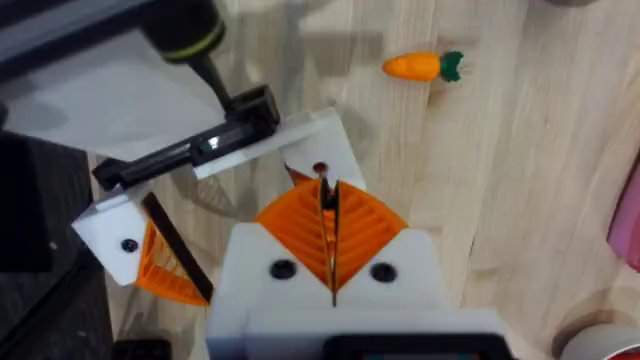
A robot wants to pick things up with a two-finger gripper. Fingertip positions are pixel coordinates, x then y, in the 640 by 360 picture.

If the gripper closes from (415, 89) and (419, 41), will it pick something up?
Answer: Yes

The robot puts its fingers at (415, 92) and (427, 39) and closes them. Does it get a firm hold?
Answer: Yes

